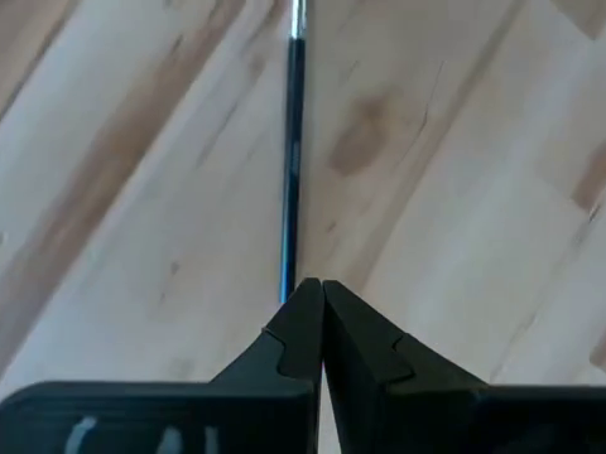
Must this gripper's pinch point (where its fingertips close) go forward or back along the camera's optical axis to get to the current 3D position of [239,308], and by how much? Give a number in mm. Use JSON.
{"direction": "forward", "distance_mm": 46}

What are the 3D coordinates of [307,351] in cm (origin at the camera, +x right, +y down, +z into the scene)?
(0.1, 2.0, 6.7)

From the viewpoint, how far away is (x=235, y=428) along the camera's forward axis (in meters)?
0.035

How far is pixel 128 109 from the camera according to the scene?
0.461 ft

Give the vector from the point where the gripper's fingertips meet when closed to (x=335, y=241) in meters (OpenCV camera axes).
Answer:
(0.006, -0.014, 0.053)

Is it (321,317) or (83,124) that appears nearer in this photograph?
(321,317)

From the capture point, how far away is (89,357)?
5.66 inches

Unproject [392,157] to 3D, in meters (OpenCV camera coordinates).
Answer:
(0.036, -0.028, 0.166)

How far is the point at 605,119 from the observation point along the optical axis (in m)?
0.190

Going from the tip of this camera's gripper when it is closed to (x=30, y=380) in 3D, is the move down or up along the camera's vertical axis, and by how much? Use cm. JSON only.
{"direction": "down", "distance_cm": 3.4}

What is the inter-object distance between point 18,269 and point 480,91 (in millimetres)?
190

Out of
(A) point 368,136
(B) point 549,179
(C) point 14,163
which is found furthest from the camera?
(B) point 549,179

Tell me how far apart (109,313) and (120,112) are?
7.1 centimetres

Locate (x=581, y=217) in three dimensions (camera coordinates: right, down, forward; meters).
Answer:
(0.128, -0.004, 0.191)

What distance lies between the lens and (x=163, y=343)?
0.150 m

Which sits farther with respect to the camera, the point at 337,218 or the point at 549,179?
the point at 549,179

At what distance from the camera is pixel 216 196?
0.493 ft

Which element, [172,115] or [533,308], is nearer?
[172,115]

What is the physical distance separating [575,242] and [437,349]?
0.083m

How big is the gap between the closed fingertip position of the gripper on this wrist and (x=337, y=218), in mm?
58

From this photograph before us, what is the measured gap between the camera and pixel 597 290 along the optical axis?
0.197m

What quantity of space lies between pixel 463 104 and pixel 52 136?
0.517 feet

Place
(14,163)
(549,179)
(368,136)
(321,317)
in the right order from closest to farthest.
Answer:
(321,317) → (14,163) → (368,136) → (549,179)

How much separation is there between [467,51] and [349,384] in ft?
0.494

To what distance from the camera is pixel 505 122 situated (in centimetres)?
17.8

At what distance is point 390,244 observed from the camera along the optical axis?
0.554ft

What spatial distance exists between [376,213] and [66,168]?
0.116 metres
